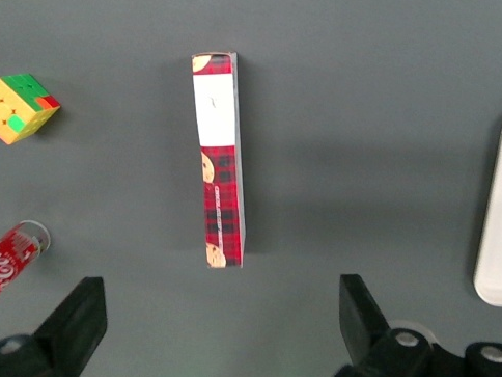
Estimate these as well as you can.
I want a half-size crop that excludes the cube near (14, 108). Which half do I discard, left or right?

Left

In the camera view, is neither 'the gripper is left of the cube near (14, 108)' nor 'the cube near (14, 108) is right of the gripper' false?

No

